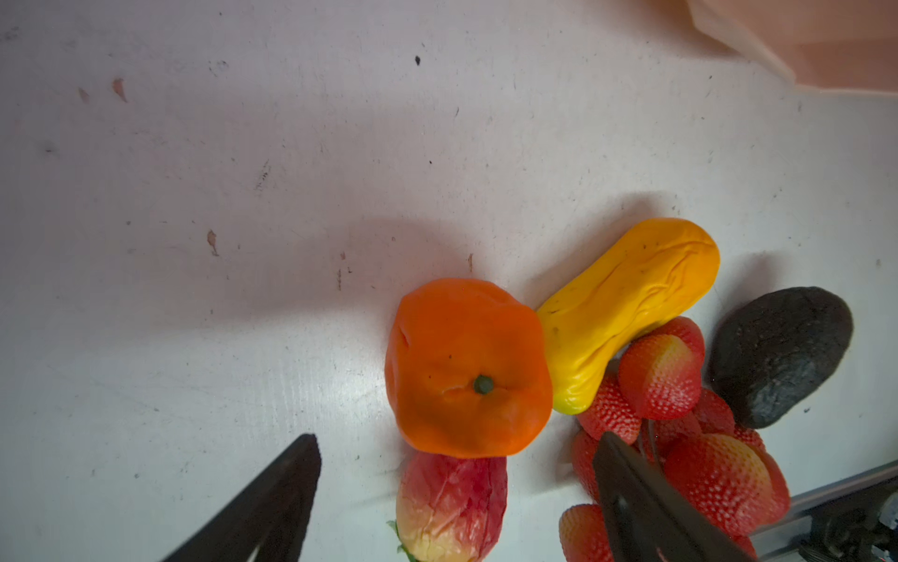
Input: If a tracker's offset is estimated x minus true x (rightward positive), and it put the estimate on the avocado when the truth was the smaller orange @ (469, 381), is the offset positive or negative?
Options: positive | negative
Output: positive
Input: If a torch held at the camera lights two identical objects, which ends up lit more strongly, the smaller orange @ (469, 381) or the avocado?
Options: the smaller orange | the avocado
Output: the smaller orange
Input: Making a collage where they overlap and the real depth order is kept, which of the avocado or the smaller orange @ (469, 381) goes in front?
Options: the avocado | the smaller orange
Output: the smaller orange
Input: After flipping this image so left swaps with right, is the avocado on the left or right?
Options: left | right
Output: left
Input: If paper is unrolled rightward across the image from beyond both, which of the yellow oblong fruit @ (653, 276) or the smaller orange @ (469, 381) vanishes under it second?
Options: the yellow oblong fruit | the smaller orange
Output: the yellow oblong fruit
